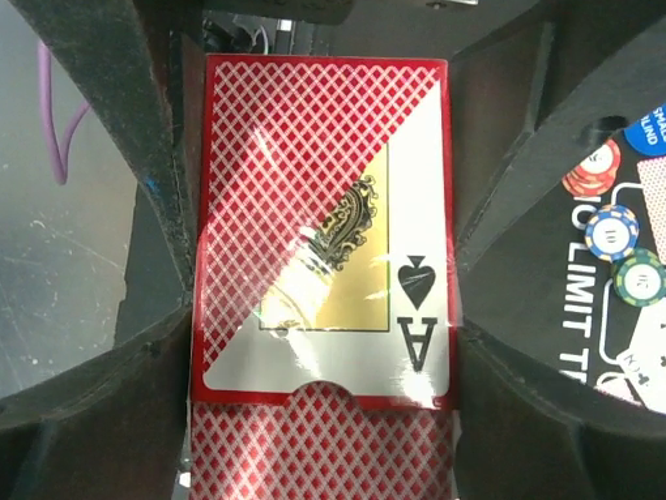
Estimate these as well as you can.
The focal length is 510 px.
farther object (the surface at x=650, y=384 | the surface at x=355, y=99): The surface at x=650, y=384.
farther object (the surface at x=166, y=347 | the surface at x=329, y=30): The surface at x=329, y=30.
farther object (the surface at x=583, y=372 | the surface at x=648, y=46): The surface at x=583, y=372.
